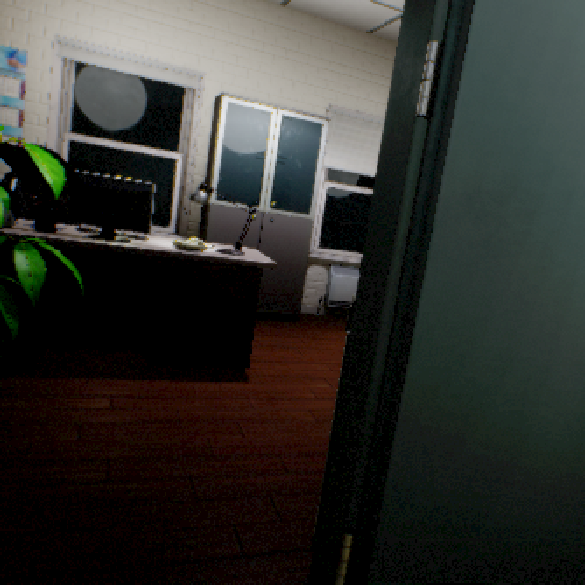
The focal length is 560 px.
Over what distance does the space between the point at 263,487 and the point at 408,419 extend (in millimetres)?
1411

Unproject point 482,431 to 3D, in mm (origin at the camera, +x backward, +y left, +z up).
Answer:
(-1561, -560, -407)

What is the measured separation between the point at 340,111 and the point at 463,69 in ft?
17.2

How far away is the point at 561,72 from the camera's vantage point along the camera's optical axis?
1.39 m

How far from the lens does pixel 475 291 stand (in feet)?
4.82

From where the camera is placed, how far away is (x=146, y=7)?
5789mm

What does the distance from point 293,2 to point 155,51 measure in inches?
58.2

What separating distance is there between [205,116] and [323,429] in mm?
3932

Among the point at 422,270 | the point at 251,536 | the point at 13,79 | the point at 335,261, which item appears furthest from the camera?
the point at 335,261

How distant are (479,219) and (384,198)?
0.28 metres

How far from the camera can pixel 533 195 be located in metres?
1.44

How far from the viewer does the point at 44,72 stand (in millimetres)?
5704

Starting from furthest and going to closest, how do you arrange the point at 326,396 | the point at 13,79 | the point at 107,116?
the point at 107,116
the point at 13,79
the point at 326,396

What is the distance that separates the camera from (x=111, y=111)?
19.9 ft

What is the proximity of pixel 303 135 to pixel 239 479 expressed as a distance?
158 inches

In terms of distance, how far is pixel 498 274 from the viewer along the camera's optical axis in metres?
1.47

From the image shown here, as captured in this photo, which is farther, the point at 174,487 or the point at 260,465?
the point at 260,465

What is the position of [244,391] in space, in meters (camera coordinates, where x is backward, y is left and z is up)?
(-3.97, 0.30, -0.69)

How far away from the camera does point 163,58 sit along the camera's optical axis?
592 centimetres

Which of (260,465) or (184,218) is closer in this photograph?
(260,465)

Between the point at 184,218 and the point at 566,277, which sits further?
the point at 184,218

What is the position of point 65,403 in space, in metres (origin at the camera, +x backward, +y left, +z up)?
(-3.44, 1.26, -0.64)

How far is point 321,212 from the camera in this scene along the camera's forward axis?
6758 mm
